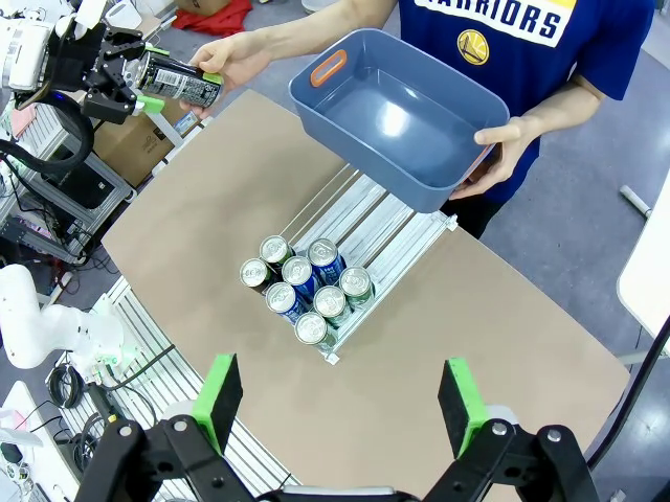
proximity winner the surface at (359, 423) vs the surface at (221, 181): The surface at (359, 423)
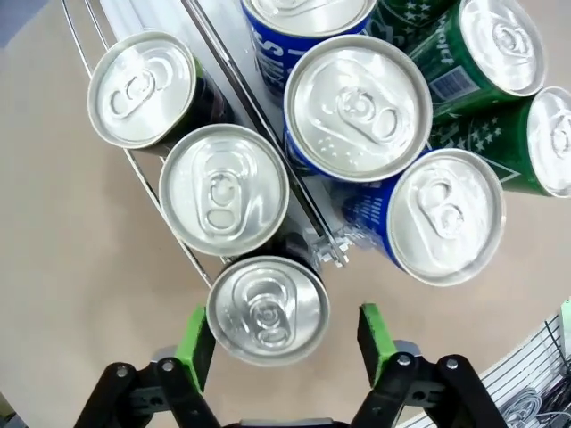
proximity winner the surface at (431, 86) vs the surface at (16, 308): The surface at (431, 86)
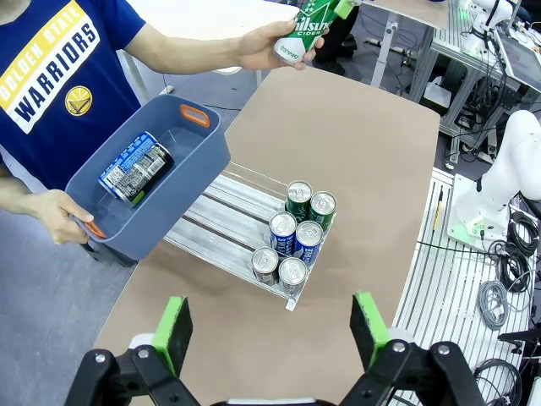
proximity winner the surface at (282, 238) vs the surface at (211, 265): The surface at (282, 238)
